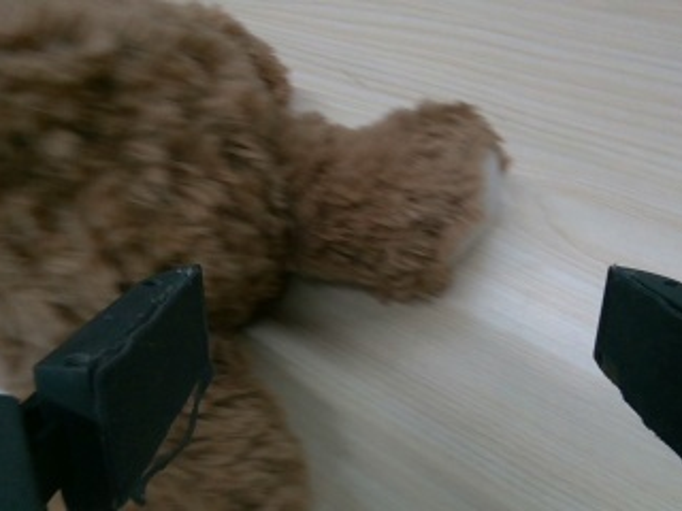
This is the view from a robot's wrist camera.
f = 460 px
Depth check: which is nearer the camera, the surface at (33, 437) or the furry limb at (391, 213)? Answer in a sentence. Between the surface at (33, 437) and the furry limb at (391, 213), the one closer to the camera is the surface at (33, 437).
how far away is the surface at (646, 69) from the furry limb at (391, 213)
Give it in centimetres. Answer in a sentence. The furry limb at (391, 213) and the surface at (646, 69) sit about 19.0 cm from each other.
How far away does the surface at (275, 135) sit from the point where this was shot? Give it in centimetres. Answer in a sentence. The distance from the camera to the surface at (275, 135) is 16.9 cm.
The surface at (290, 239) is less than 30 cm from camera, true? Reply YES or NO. YES
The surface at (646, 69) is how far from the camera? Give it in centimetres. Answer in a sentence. The surface at (646, 69) sits 24.2 cm from the camera.
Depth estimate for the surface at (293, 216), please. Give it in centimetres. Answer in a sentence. From the lens, the surface at (293, 216) is about 17.6 cm away.
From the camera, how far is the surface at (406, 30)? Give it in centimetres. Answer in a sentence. From the lens, the surface at (406, 30) is about 29.2 cm away.
